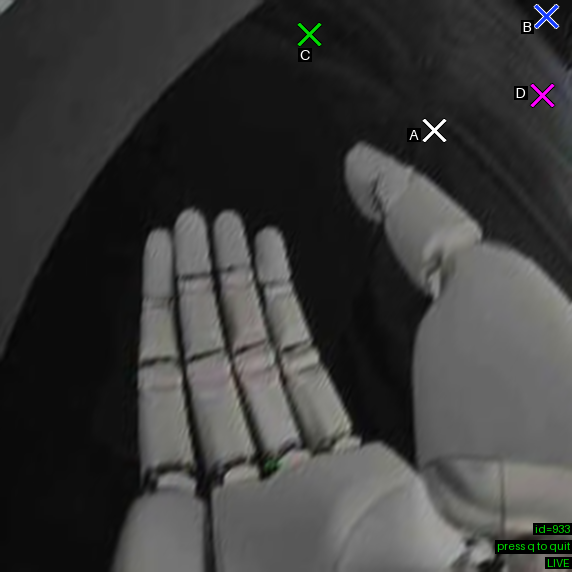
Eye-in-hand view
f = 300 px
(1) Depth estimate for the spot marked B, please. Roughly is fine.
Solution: roughly 57 in
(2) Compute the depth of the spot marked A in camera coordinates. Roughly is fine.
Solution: roughly 29 in
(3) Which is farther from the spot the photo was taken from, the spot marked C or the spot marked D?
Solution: the spot marked D
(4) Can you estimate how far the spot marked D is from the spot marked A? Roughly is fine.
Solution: roughly 43 in
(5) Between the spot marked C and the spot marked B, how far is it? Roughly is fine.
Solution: roughly 102 in
